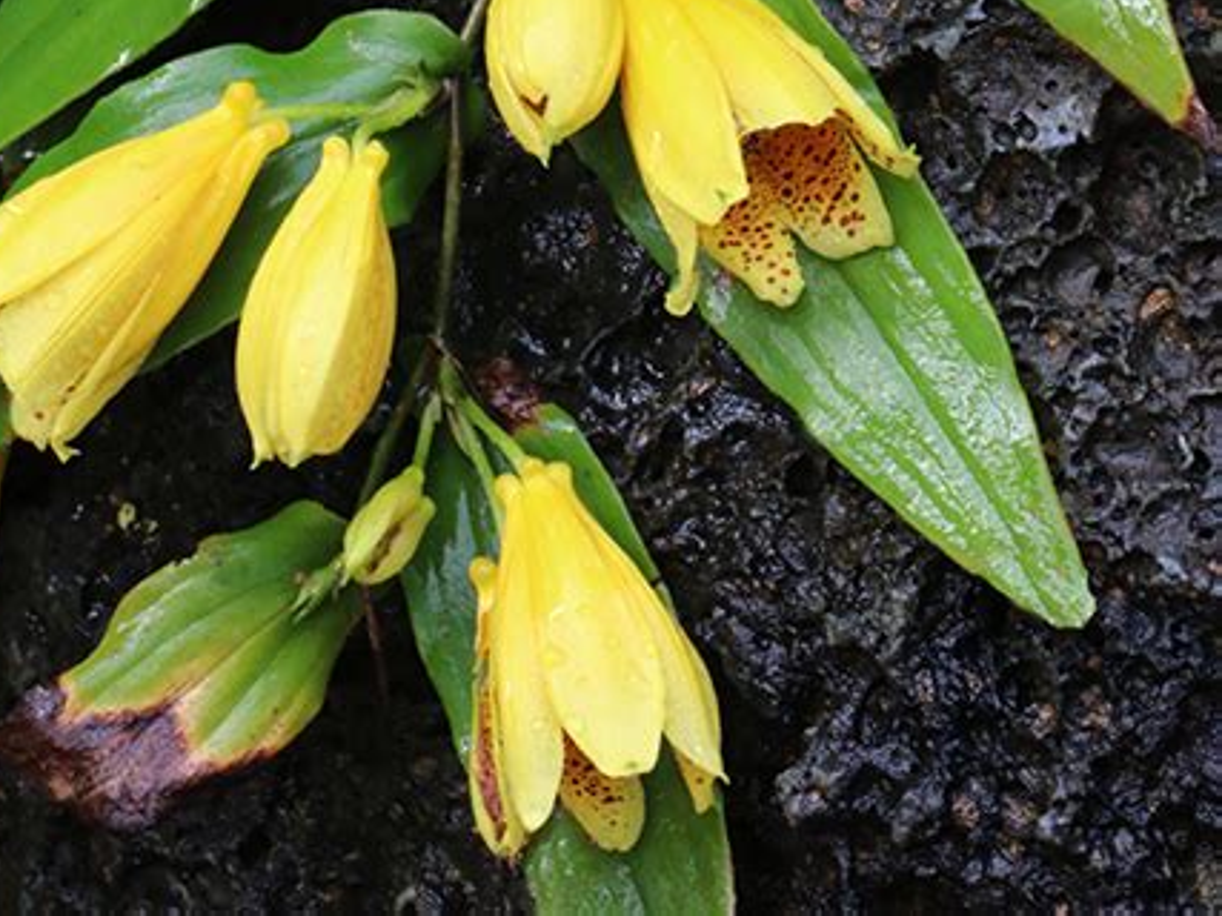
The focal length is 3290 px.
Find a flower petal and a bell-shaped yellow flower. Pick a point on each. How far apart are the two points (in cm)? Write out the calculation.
Flower petal: pixel (522, 674), depth ≈ 33.7 cm
Bell-shaped yellow flower: pixel (576, 676), depth ≈ 33.4 cm
Offset in the image plane ≈ 0.6 cm
Depth offset = 33.7 − 33.4 = 0.3 cm
Distance = √(offset in the image plane² + depth offset²) = √(0.6² + 0.3²) = 0.7 cm
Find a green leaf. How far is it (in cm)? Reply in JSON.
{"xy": [865, 310], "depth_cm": 34.7}
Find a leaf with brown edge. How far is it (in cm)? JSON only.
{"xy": [190, 676], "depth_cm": 36.5}
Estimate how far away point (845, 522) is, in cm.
36.4
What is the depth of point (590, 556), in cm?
34.3
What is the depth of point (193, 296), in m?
0.361
